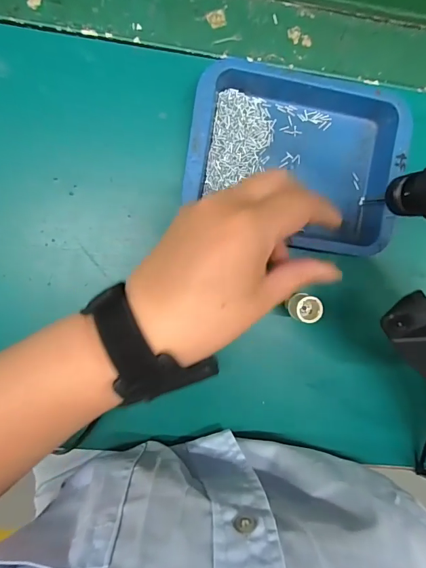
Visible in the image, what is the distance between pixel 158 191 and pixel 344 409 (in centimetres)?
23.5

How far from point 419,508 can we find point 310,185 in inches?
9.16

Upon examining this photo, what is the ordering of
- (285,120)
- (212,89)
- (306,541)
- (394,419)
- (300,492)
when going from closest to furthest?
(306,541) < (300,492) < (212,89) < (285,120) < (394,419)

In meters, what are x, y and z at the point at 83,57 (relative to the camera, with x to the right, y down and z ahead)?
(-0.092, -0.161, 0.270)

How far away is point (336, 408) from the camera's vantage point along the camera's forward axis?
32.0 cm

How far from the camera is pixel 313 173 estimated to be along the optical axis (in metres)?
0.293

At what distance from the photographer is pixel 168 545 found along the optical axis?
17.9cm

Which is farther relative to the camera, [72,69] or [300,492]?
[72,69]

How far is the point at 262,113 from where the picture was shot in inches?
11.21

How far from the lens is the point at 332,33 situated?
290 millimetres

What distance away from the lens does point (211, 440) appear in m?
0.283

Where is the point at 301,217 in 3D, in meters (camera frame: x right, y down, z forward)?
(0.046, -0.035, 0.196)

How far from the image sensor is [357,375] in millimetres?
323

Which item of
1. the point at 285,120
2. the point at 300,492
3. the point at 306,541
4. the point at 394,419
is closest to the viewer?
the point at 306,541

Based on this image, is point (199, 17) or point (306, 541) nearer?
point (306, 541)

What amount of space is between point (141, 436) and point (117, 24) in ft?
1.009

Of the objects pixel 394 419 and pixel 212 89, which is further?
pixel 394 419

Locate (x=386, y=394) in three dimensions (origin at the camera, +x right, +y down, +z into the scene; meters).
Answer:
(0.147, 0.094, 0.322)

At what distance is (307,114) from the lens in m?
0.290

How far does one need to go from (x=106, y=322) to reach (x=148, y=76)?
0.190 meters

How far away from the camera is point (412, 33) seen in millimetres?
300

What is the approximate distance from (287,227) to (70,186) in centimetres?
17.1

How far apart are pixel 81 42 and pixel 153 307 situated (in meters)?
0.210
